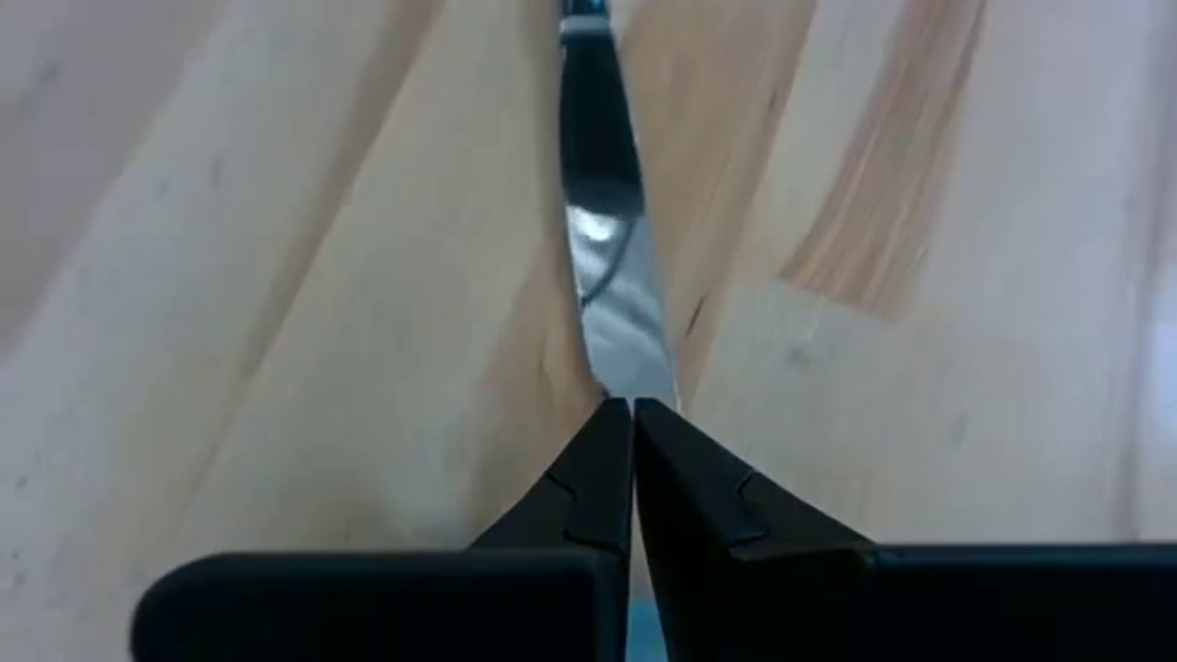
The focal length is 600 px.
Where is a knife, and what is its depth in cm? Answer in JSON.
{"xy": [611, 232], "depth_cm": 13.2}
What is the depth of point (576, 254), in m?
0.13
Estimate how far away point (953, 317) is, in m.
0.14
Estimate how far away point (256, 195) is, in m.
0.13
